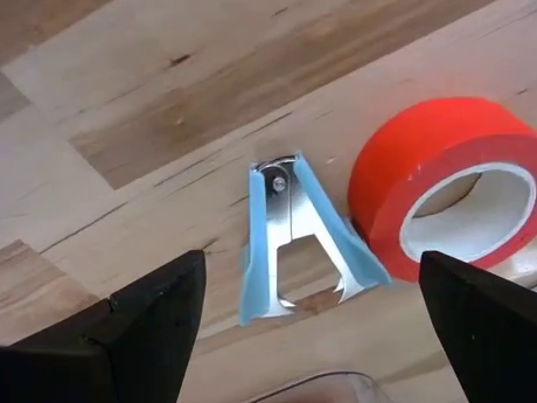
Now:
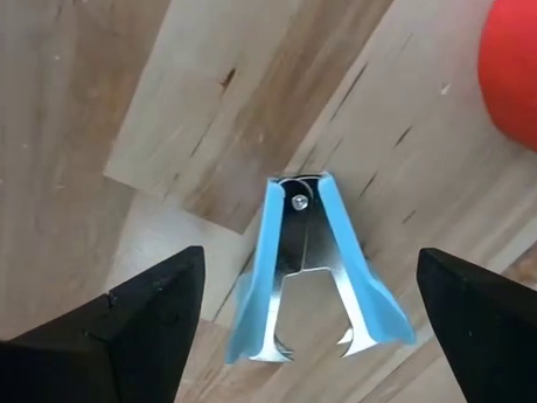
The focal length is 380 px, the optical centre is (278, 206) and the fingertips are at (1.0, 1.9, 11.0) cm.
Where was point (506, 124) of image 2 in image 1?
[354, 206]
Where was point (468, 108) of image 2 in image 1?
[338, 180]
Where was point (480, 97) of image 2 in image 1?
[348, 178]
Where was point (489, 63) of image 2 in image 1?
[365, 161]
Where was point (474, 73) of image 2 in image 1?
[354, 159]
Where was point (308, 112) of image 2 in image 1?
[232, 121]
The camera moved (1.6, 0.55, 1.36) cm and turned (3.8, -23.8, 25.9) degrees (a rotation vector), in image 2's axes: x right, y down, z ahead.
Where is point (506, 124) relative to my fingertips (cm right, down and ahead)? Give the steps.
Same point in image 1: (354, 206)
Lens distortion: small
Corrected for the turn = (354, 206) rotated by (-3.8, 23.8, -25.9) degrees = (535, 153)
Parallax in x = 535 - 506 = 29 px
Pixels from centre = 535 - 278 = 257 px
Depth = (focal length * move right - pixels from centre * move ahead) / parallax = (380 * 1.6 - 257 * 1.36) / 29 = (608 - 349.52) / 29 = 258.48 / 29 = 8.9 cm
Right of the camera = (x - centre x) * depth / focal length = (506 - 278) * 8.9 / 380 = 5.3 cm
Down from the camera = (y - centre y) * depth / focal length = (124 - 206) * 8.9 / 380 = -1.9 cm
From the fingertips = (right, down, depth) - fingertips = (5.3, -1.9, 8.9) - (1.0, 1.9, 11.0) = (4.3, -3.8, -2.1) cm
Between the fingers? no
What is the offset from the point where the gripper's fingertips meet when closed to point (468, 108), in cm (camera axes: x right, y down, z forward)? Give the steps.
Same point in image 1: (338, 180)
Lens distortion: small
Corrected for the turn = (338, 180) rotated by (-3.8, 23.8, -25.9) degrees = (500, 136)
Parallax in x = 500 - 468 = 32 px
Pixels from centre = 500 - 278 = 222 px
Depth = (focal length * move right - pixels from centre * move ahead) / parallax = (380 * 1.6 - 222 * 1.36) / 32 = (608 - 301.92) / 32 = 306.08 / 32 = 9.6 cm
Right of the camera = (x - centre x) * depth / focal length = (468 - 278) * 9.6 / 380 = 4.8 cm
Down from the camera = (y - centre y) * depth / focal length = (108 - 206) * 9.6 / 380 = -2.5 cm
From the fingertips = (right, down, depth) - fingertips = (4.8, -2.5, 9.6) - (1.0, 1.9, 11.0) = (3.8, -4.4, -1.4) cm
Between the fingers? no
